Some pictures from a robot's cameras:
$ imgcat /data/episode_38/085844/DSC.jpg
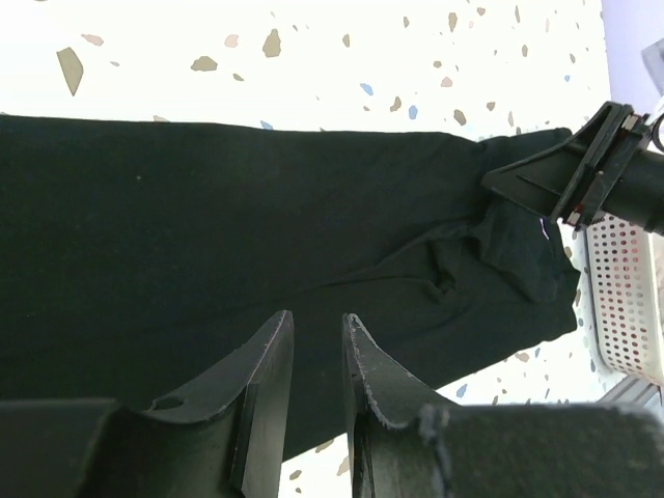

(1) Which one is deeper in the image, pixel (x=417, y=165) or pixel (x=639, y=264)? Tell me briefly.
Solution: Pixel (x=639, y=264) is further away.
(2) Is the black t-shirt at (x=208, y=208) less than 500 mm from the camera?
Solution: Yes
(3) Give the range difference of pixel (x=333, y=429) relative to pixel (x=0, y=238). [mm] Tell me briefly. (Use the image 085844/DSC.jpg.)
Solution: Pixel (x=333, y=429) is 113 mm farther back.
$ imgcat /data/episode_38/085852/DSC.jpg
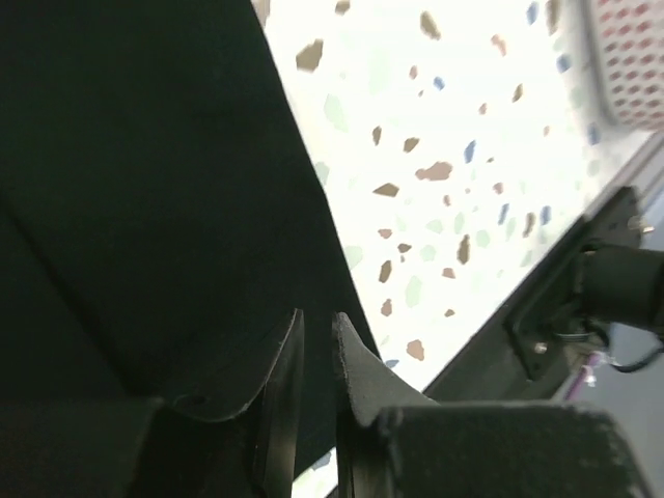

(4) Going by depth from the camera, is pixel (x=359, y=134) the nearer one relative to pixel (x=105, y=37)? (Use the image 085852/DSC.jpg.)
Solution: No
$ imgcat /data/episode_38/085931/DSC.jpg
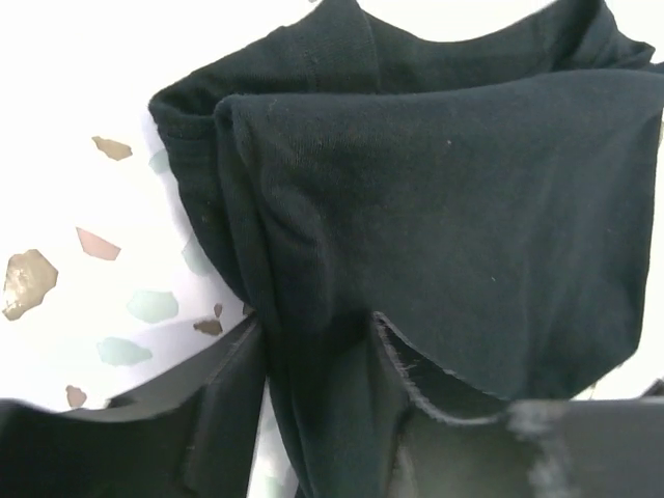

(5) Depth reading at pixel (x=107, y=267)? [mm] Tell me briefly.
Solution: Roughly 119 mm.
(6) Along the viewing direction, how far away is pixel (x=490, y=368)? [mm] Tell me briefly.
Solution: 200 mm from the camera.
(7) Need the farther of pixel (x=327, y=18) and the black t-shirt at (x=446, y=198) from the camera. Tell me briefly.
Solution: The black t-shirt at (x=446, y=198) is further away.
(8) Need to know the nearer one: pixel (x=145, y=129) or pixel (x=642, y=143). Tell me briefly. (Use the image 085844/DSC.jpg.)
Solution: Pixel (x=145, y=129), it seems.
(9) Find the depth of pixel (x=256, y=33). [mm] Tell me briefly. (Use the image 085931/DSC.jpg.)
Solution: 124 mm, roughly.
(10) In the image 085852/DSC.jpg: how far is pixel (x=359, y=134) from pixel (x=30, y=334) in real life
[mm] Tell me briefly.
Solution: That's roughly 170 mm.
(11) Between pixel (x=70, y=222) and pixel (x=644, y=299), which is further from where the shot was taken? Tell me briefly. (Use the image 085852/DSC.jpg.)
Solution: Pixel (x=644, y=299), I'd say.
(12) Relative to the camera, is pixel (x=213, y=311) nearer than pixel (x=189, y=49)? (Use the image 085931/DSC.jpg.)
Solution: No
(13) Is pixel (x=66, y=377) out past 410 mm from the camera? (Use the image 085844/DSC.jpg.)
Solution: No
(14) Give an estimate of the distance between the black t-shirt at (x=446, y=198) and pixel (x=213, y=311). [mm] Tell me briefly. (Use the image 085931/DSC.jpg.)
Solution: Straight line: 96 mm.
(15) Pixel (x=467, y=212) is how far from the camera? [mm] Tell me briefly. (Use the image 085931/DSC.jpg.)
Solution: The depth is 166 mm.
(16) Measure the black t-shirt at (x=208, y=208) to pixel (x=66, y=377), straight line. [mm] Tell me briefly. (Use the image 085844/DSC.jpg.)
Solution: Estimated: 124 mm.
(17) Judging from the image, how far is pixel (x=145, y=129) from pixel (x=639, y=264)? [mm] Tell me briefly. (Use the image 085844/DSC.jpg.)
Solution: The distance is about 583 mm.
